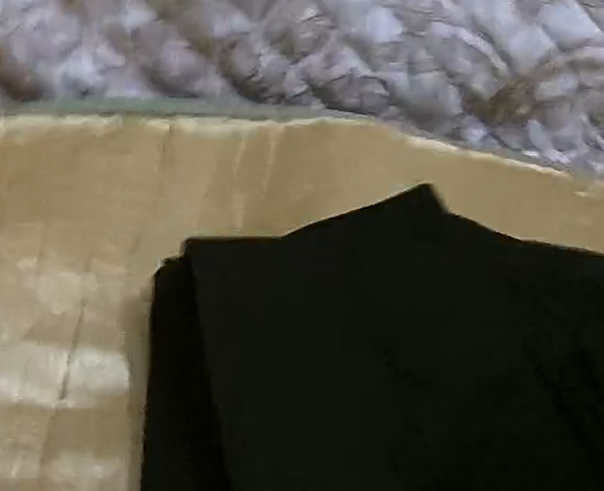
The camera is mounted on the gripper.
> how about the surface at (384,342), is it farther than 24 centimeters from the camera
no
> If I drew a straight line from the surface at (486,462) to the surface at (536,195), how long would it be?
roughly 19.4 centimeters
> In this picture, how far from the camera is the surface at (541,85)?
roughly 33.8 centimeters
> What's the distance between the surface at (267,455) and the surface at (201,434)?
roughly 2.1 centimeters
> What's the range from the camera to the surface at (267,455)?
roughly 12.5 centimeters
